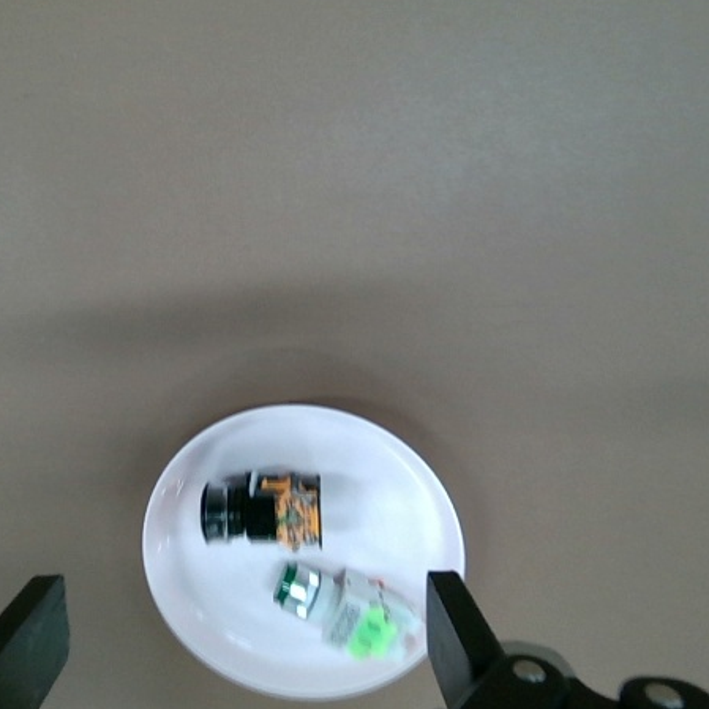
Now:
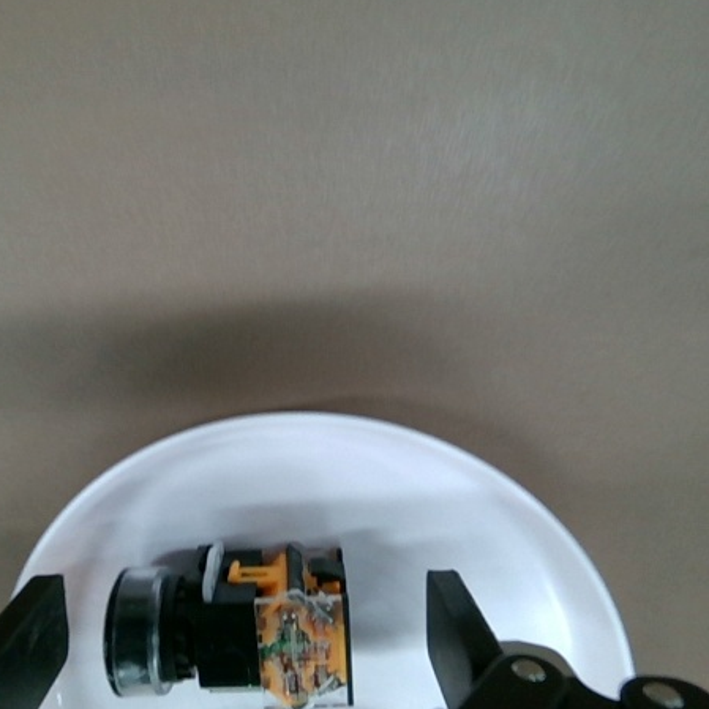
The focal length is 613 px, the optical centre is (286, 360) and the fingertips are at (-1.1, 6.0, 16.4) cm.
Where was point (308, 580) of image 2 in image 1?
[301, 488]
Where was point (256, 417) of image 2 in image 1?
[276, 406]
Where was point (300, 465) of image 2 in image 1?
[299, 431]
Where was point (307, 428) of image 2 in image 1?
[304, 412]
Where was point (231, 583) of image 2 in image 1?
[263, 489]
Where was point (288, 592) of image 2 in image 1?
[290, 492]
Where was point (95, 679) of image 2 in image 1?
[190, 543]
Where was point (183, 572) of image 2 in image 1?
[238, 484]
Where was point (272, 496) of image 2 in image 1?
[284, 446]
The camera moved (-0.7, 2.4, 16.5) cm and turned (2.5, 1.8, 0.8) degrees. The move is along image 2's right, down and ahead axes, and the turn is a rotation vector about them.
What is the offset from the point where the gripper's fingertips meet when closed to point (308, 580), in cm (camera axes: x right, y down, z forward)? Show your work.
Same point in image 1: (301, 488)
Lens distortion: small
Without the rotation = (301, 488) rotated by (-2.5, -1.8, -0.8) degrees = (284, 516)
Shift in y = 516 - 580 = -64 px
Pixels from centre = 516 - 360 = 156 px
Depth = (focal length × move down - pixels from centre × move ahead) / shift = (613 × 2.4 - 156 × 16.5) / (-64) = (1471.2 - 2574) / (-64) = -1102.8 / (-64) = 17.2 cm
Right of the camera = (x - centre x) × depth / focal length = (308 - 286) × 17.2 / 613 = 0.6 cm
Down from the camera = (y - centre y) × depth / focal length = (580 - 360) × 17.2 / 613 = 6.2 cm
Offset = (right, down, depth) - fingertips = (0.6, 6.2, 17.2) - (-1.1, 6.0, 16.4) = (1.7, 0.2, 0.8) cm
Between the fingers? maybe
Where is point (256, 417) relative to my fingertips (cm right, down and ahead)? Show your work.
Same point in image 1: (276, 406)
Lens distortion: small
Without the rotation = (276, 406) rotated by (-2.5, -1.8, -0.8) degrees = (257, 433)
Shift in y = 433 - 417 = 16 px
Pixels from centre = 433 - 360 = 73 px
Depth = (focal length × move down - pixels from centre × move ahead) / shift = (613 × 2.4 - 73 × 16.5) / 16 = (1471.2 - 1204.5) / 16 = 266.7 / 16 = 16.7 cm
Right of the camera = (x - centre x) × depth / focal length = (256 - 286) × 16.7 / 613 = -0.8 cm
Down from the camera = (y - centre y) × depth / focal length = (417 - 360) × 16.7 / 613 = 1.6 cm
Offset = (right, down, depth) - fingertips = (-0.8, 1.6, 16.7) - (-1.1, 6.0, 16.4) = (0.3, -4.4, 0.3) cm
Between the fingers? no
